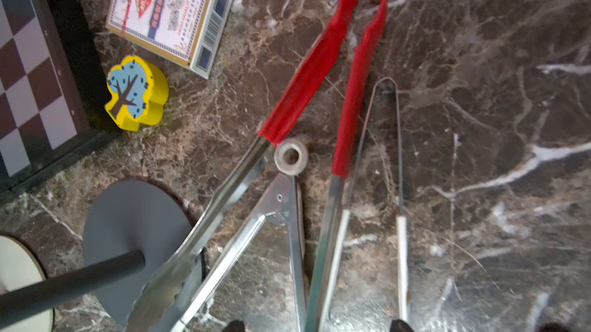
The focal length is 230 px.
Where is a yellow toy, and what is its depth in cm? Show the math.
Pixel: (136, 81)
Edges: (109, 91), (168, 96)
Size in pixels = √((168 - 109)² + (96 - 91)²) = 59 px
Physical size ≈ 4.8 cm
Distance = focal length × physical size / size in pixels = 230 × 4.8 / 59 = 18.7 cm
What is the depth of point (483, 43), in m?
0.142
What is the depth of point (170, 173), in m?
0.207
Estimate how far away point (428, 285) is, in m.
0.161
